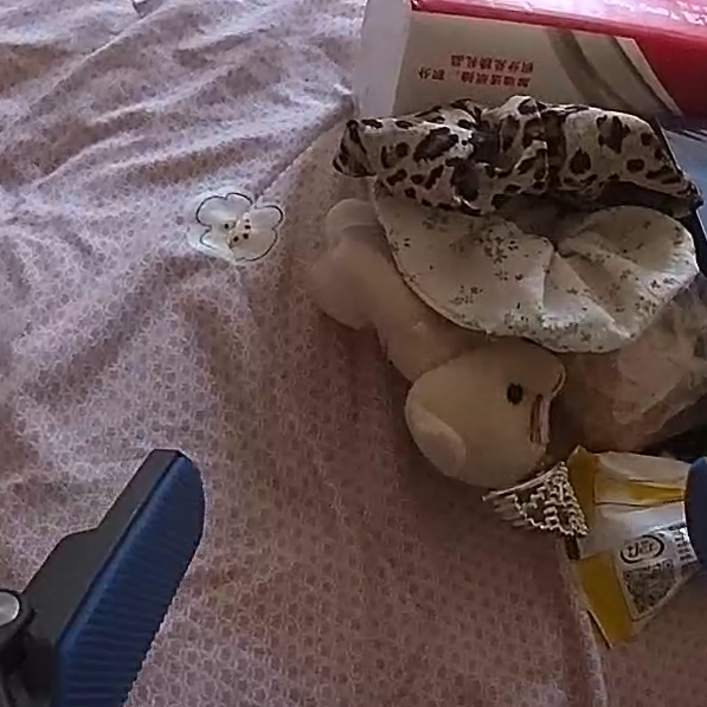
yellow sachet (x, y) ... column 636, row 548
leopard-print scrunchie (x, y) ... column 518, row 146
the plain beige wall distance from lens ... plain beige wall not visible
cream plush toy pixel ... column 482, row 394
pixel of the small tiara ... column 541, row 495
